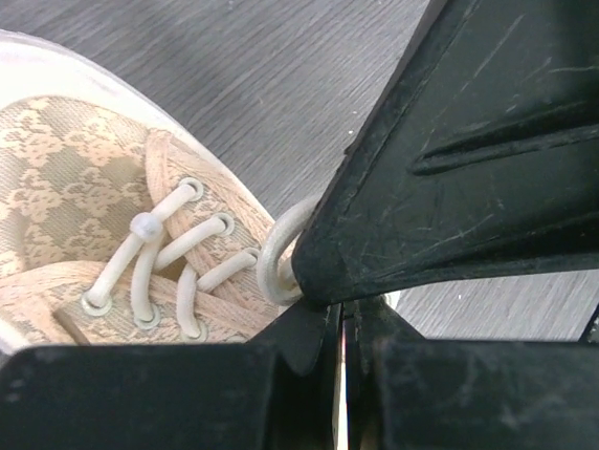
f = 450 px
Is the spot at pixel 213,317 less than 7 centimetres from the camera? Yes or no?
no
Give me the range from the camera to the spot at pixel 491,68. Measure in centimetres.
7.2 centimetres, roughly.
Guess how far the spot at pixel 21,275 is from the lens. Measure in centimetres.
It's roughly 14.3 centimetres from the lens.
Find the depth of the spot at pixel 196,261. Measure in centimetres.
It's roughly 15.8 centimetres from the lens.
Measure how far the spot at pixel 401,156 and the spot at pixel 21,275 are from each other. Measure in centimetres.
roughly 12.1 centimetres
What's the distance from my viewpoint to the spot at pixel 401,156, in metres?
Its depth is about 0.081 metres.
